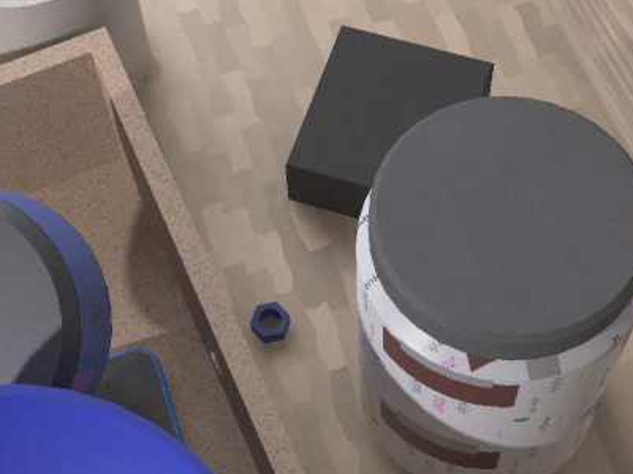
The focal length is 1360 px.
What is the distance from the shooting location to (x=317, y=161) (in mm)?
506

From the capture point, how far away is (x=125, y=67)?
1.758 ft

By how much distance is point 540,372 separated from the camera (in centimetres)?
37.3

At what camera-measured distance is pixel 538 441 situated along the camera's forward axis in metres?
0.42

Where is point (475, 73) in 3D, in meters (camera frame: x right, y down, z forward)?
(0.061, -0.062, 0.522)

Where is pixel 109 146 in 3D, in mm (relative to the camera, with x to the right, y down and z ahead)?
(-80, -35, 527)

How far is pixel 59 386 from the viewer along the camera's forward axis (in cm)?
39.8

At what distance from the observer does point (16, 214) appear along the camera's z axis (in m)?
0.40

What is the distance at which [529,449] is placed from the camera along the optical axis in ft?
1.41

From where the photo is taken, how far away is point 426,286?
1.198 feet

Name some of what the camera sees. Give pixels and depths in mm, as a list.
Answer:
- box (372, 112): 515 mm
